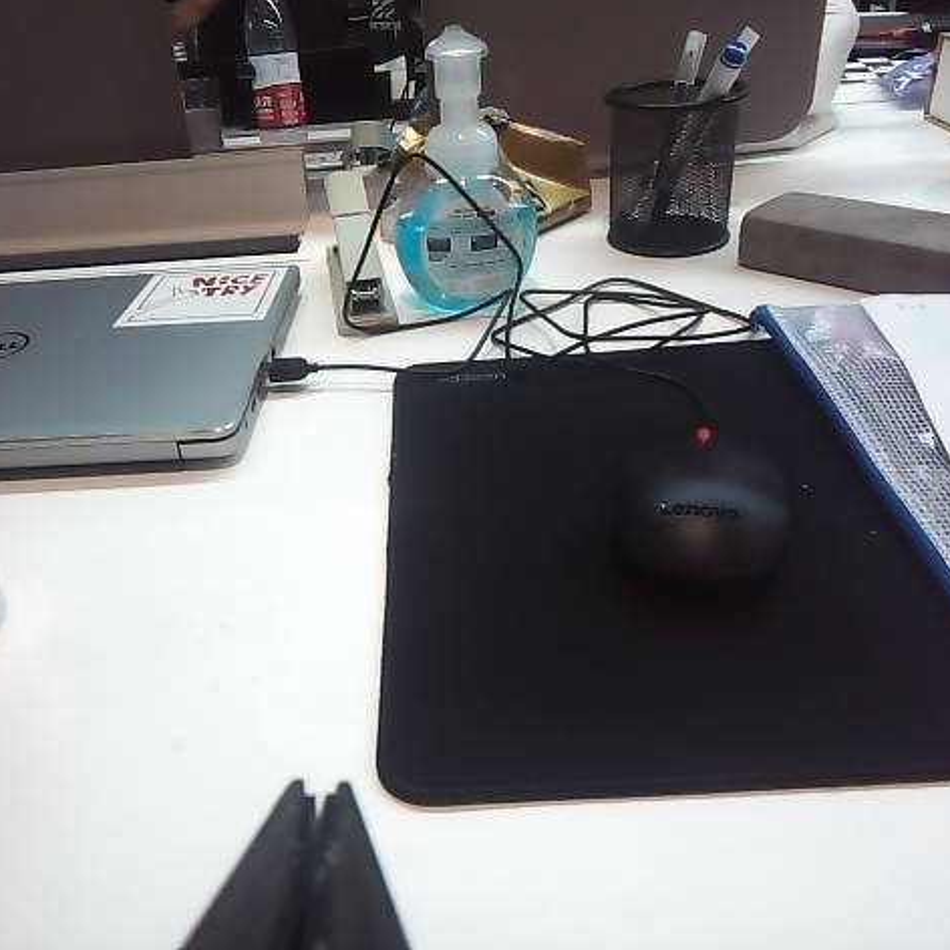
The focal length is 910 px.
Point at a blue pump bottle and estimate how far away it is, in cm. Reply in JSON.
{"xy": [461, 226], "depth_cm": 53.9}
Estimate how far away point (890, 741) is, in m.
0.27
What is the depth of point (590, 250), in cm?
64.4
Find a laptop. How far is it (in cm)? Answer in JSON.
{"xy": [75, 357], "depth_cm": 50.3}
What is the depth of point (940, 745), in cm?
26.2
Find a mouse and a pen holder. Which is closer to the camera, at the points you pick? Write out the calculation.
Mouse: pixel (703, 512), depth ≈ 31.9 cm
Pen holder: pixel (677, 166), depth ≈ 59.4 cm
Comparison: 31.9 < 59.4
Answer: mouse
